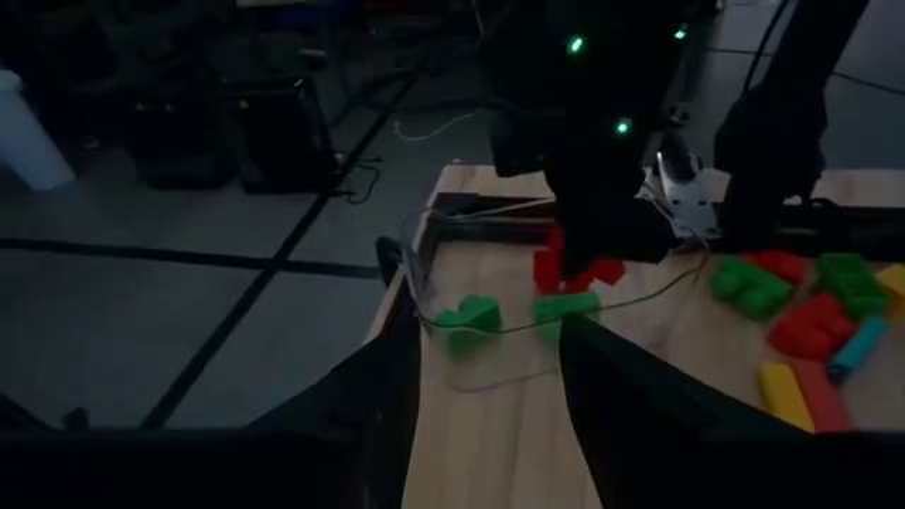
Looking at this picture, how long is the red block located at 809,334? about 6.5 cm
If I drew a straight line from the red block located at 809,334 to the yellow bar located at 781,390, how long would it be? about 6.5 cm
